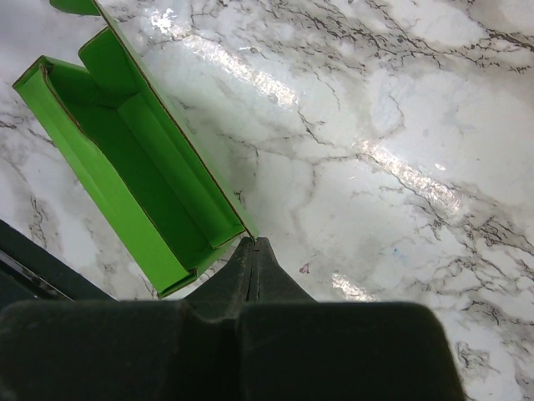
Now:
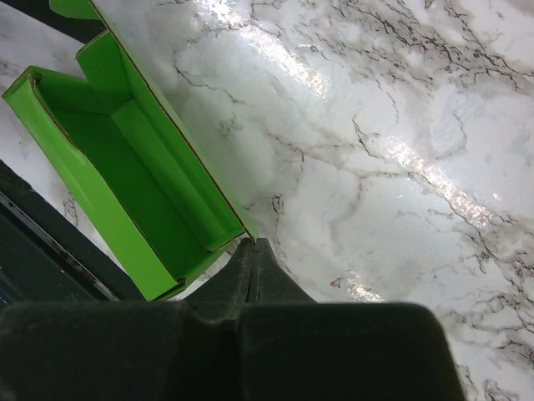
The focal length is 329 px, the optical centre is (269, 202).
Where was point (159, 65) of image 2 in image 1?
hidden
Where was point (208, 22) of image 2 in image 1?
[152, 36]
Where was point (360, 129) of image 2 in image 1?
[306, 120]
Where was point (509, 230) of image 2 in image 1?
[455, 196]
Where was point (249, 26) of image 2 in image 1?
[191, 36]
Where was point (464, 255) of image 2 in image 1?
[419, 225]
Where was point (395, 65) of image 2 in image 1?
[330, 57]
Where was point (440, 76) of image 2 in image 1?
[372, 62]
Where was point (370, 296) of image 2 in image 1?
[338, 277]
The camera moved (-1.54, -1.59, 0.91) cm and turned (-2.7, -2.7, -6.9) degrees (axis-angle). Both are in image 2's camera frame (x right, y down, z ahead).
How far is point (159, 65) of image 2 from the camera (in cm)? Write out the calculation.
Same point in image 1: hidden, so can't triangulate
Depth by eye ≈ 22.4 cm
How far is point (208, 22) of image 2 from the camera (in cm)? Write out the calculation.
Same point in image 1: (152, 36)
Lens distortion: small
With the camera's turn undone = (152, 36) rotated by (2.7, 2.7, 6.9) degrees = (188, 6)
Shift in x = 188 − 208 = -20 px
Pixels from centre = 188 − 269 = -81 px
Depth = (focal length × move right − pixels from centre × move ahead) ÷ shift = (329 × (-1.54) − (-81) × 0.91) ÷ (-20) = (-506.66 − (-73.71)) ÷ (-20) = -432.95 ÷ (-20) = 21.6 cm
